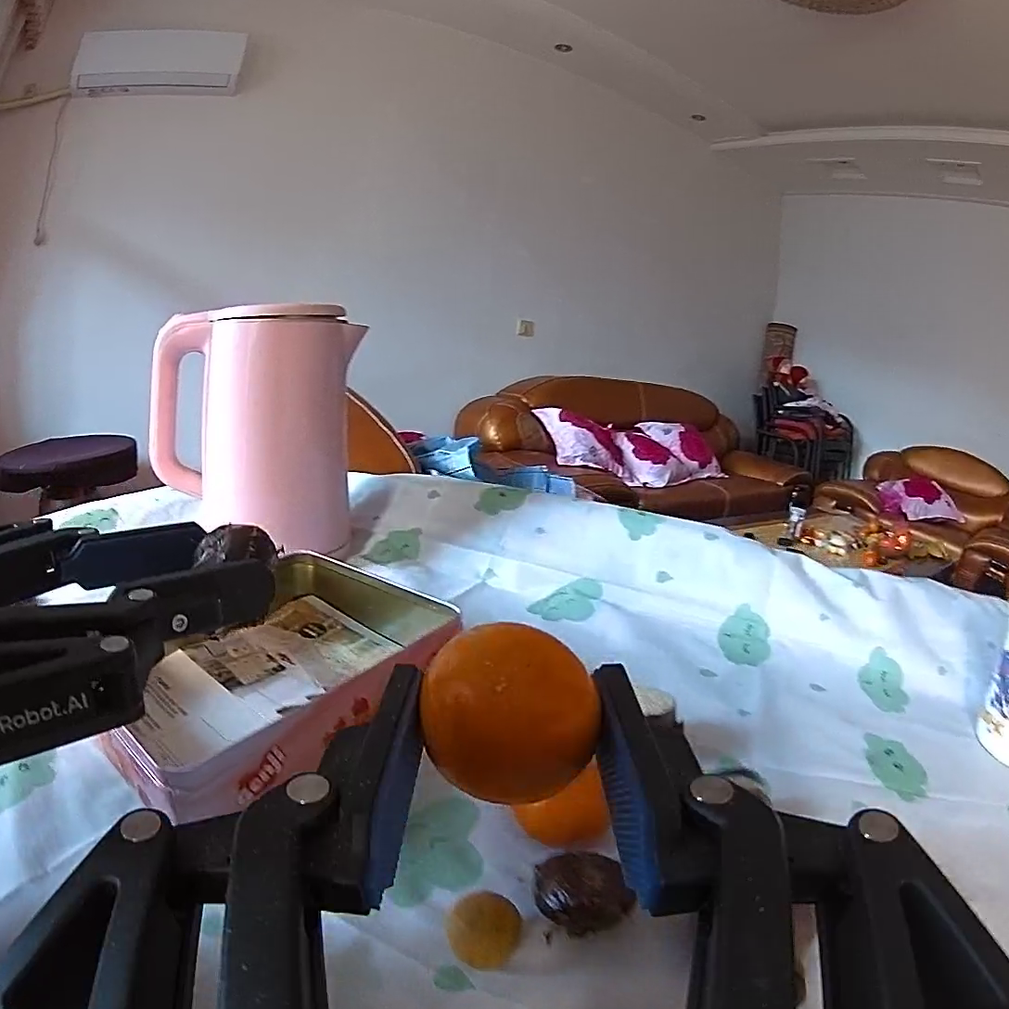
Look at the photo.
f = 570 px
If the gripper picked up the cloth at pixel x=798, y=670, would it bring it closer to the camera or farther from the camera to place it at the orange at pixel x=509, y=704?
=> Closer
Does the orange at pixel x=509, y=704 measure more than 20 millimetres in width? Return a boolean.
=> True
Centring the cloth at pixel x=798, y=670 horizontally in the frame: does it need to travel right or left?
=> Left
